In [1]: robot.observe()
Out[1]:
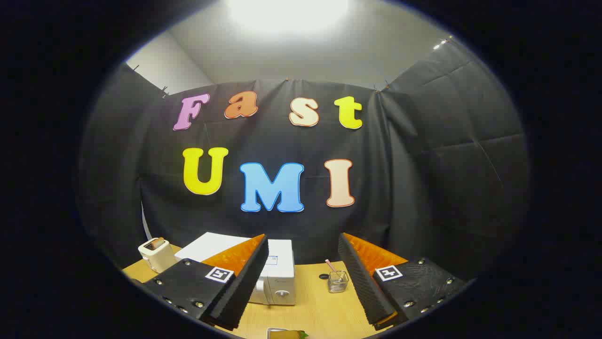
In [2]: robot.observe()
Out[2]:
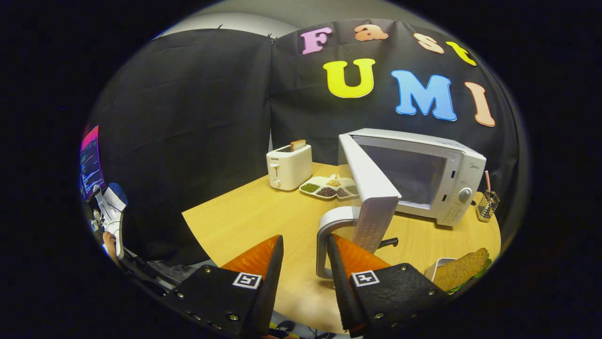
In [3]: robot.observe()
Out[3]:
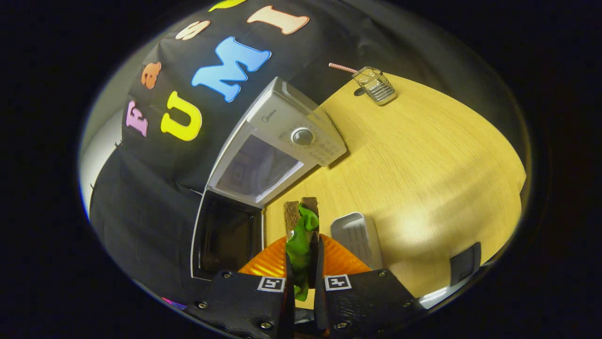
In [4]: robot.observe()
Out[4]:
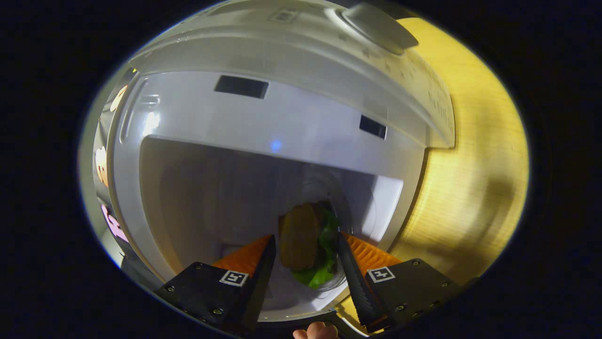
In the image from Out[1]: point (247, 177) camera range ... 769 mm
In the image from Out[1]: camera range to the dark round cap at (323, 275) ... 613 mm
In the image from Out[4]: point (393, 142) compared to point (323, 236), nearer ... point (393, 142)
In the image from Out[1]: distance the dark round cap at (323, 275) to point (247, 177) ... 708 mm
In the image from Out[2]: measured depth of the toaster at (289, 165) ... 546 mm
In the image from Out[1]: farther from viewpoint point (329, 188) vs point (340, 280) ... point (329, 188)
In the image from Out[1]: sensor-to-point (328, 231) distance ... 810 mm
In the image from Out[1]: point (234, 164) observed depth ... 764 mm
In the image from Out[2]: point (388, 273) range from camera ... 60 mm
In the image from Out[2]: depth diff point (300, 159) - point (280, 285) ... 378 mm
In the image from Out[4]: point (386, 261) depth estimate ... 77 mm
